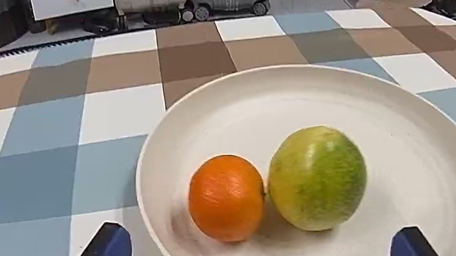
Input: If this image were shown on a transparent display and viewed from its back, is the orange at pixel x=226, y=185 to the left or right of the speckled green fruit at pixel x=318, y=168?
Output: right
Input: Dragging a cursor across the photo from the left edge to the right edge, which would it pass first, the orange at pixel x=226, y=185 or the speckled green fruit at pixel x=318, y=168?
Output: the orange
